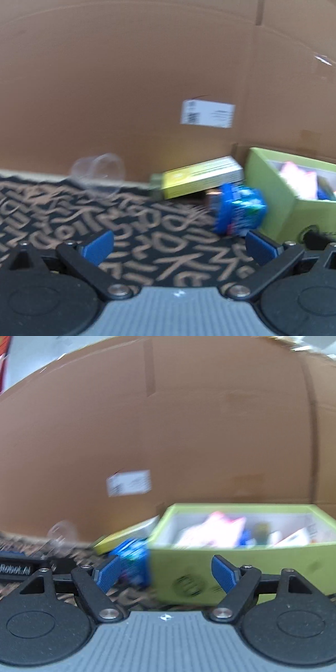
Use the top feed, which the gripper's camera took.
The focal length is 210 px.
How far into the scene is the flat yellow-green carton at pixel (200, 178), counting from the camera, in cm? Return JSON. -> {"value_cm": 30.7}
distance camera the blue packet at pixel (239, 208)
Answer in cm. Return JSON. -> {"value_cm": 24.4}
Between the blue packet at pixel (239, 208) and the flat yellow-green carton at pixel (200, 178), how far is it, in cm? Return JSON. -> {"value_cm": 8.5}
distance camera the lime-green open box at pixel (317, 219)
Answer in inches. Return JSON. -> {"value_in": 8.5}
